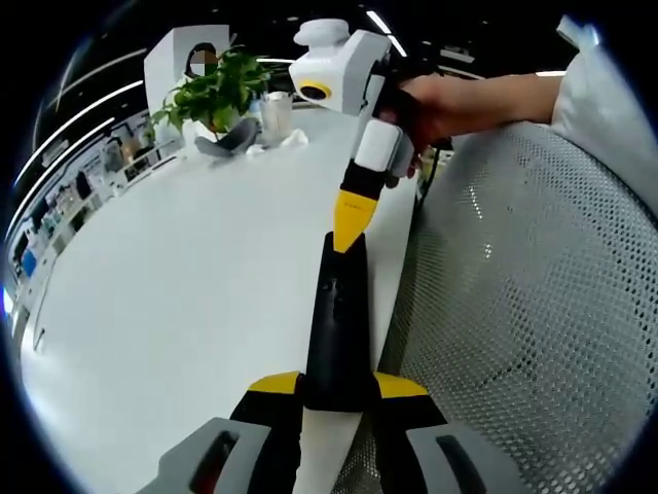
Next, the distance between the spot at [193, 383] and the spot at [317, 416].
A. 9.1cm B. 18.1cm C. 4.6cm D. 35.7cm
Answer: A
I want to know how far the spot at [401, 288] is from the camera.
A. 39.3cm B. 19.2cm C. 80.4cm
Answer: B
How far away from the viewer does the spot at [265, 308] sit?
A. 7.3cm B. 15.8cm
Answer: B
How far would I have to move to get from the spot at [265, 308] to the spot at [401, 288] in a straight line?
A. 11.9cm B. 7.7cm C. 5.0cm D. 18.3cm
Answer: A
Is the spot at [172, 200] nearer to the camera than the spot at [317, 416], or the other way round?
A. the spot at [172, 200] B. the spot at [317, 416]
Answer: B
Find out if the spot at [225, 374] is farther than 30cm from the camera
A. No B. Yes
Answer: A
The spot at [193, 383]: less than 30cm from camera?
A. No B. Yes
Answer: B
How far into the scene is the spot at [393, 329], counting from the camera?
A. 32.2cm B. 16.5cm
Answer: B
